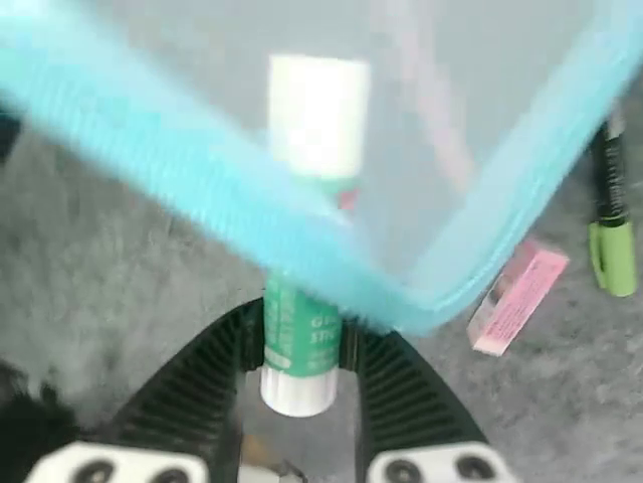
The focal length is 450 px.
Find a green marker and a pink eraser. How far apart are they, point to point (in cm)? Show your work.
Green marker: pixel (612, 235), depth ≈ 20.1 cm
Pink eraser: pixel (516, 297), depth ≈ 21.5 cm
Gap across the image ≈ 4.7 cm
Depth gap = 21.5 - 20.1 = 1.4 cm
Straight-line distance = √(gap across the image² + depth gap²) = √(4.7² + 1.4²) = 4.9 cm
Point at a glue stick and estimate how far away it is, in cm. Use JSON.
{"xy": [298, 367], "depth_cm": 11.9}
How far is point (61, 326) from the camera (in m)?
0.24
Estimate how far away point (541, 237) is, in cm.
21.1
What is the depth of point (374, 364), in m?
0.11
